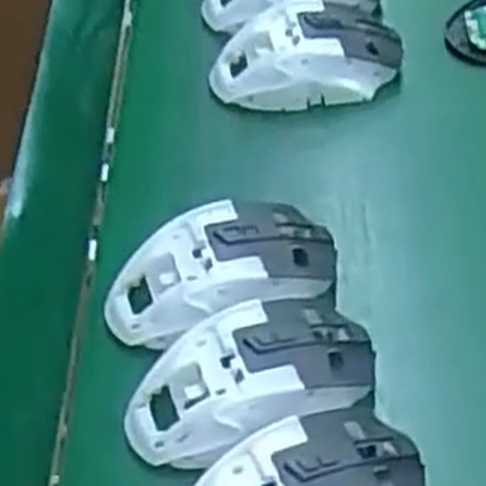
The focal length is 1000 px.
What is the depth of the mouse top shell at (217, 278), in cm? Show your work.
Endpoints: (104, 316), (332, 235)
True size ≈ 12.1 cm
Size in the image = √((332 − 104)² + (316 − 235)²) = 242 px
Depth = focal length × true size / size in the image = 1000 × 12.1 / 242 = 50.0 cm
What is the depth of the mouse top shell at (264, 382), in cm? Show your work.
Endpoints: (124, 433), (366, 330)
True size ≈ 12.1 cm
Size in the image = √((366 − 124)² + (433 − 330)²) = 263 px
Depth = focal length × true size / size in the image = 1000 × 12.1 / 263 = 46.0 cm
